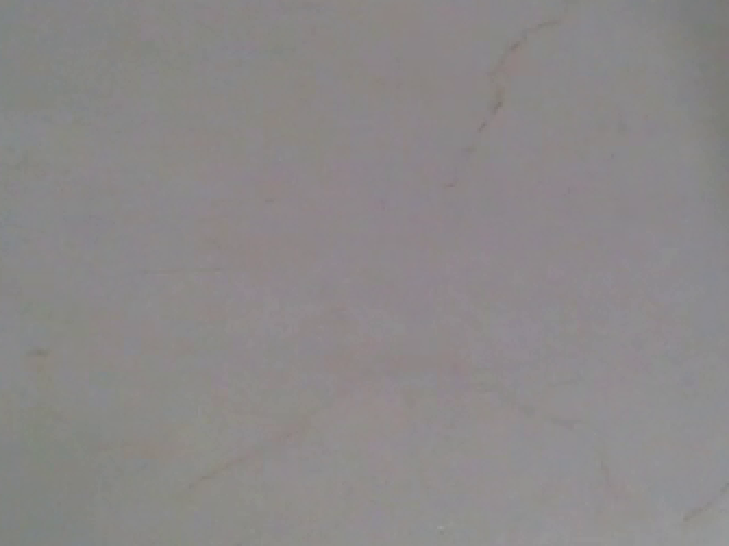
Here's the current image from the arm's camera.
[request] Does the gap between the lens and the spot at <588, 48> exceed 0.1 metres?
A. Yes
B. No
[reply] A
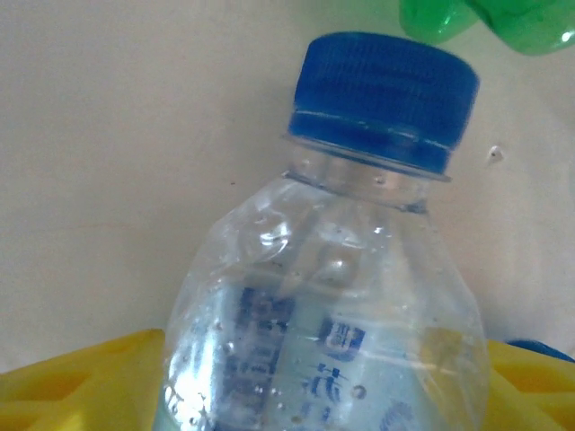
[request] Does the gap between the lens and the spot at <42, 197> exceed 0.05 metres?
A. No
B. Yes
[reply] B
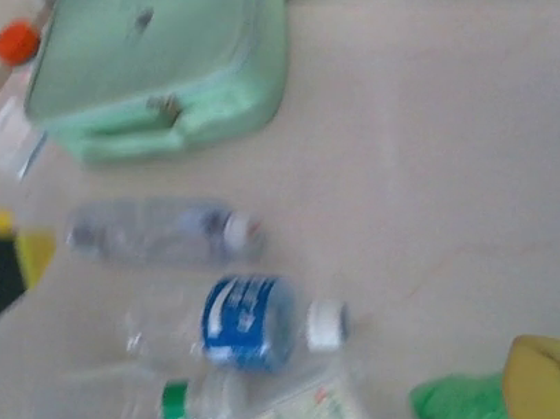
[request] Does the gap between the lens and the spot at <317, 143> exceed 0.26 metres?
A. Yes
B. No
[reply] A
